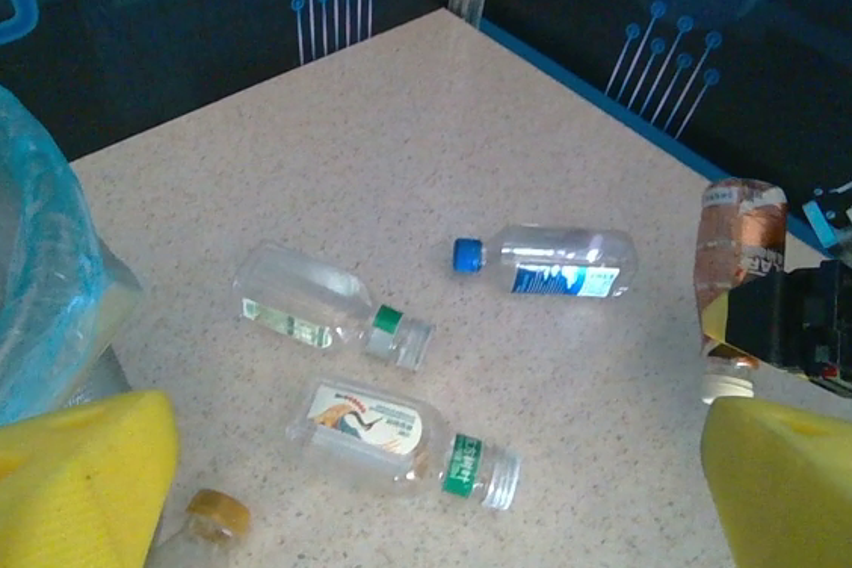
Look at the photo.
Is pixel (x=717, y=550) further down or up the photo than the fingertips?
Down
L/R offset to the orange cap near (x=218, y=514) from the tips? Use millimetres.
Left by 137 millimetres
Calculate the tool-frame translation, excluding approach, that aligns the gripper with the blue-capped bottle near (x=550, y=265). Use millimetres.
Right by 98 millimetres, down by 204 millimetres
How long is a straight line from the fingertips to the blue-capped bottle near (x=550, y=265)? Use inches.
17.1 inches
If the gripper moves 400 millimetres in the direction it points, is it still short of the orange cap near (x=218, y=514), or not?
No
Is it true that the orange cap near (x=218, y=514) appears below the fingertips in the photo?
Yes
